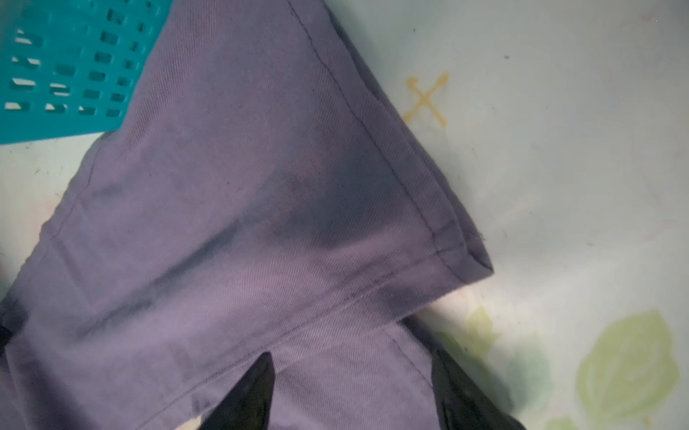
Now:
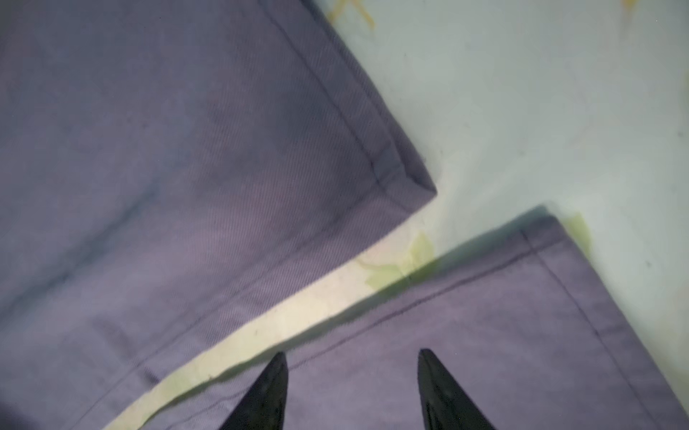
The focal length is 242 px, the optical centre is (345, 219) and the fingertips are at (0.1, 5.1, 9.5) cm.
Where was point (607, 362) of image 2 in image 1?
out of view
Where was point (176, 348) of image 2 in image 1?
[222, 380]
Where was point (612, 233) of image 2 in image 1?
out of view
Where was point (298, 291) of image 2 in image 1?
[343, 342]
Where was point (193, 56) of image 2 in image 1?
[286, 139]
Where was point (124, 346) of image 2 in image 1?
[186, 367]
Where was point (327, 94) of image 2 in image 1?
[396, 176]
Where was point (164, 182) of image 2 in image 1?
[238, 234]
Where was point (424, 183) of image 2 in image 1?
[482, 260]
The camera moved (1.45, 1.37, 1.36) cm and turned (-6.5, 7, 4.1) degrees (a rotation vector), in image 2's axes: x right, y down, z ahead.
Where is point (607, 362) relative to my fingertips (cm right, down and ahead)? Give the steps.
In image 1: out of view, so can't triangulate
Depth by eye ~ 11.7 cm
Right of the camera ~ 12.7 cm
Down from the camera ~ 6.5 cm
From the fingertips = (right, down, depth) - fingertips = (12.7, 6.5, 11.7) - (0.1, 5.1, 9.5) = (12.6, 1.4, 2.2) cm
Between the fingers? no
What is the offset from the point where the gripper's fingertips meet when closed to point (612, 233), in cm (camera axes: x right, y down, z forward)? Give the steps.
In image 1: out of view, so can't triangulate
Depth by eye ~ 10.1 cm
Right of the camera = (x - centre x) * depth / focal length = (612 - 345) * 10.1 / 242 = 11.1 cm
Down from the camera = (y - centre y) * depth / focal length = (233 - 219) * 10.1 / 242 = 0.6 cm
From the fingertips = (right, down, depth) - fingertips = (11.1, 0.6, 10.1) - (0.1, 5.1, 9.5) = (11.0, -4.5, 0.6) cm
Between the fingers? no
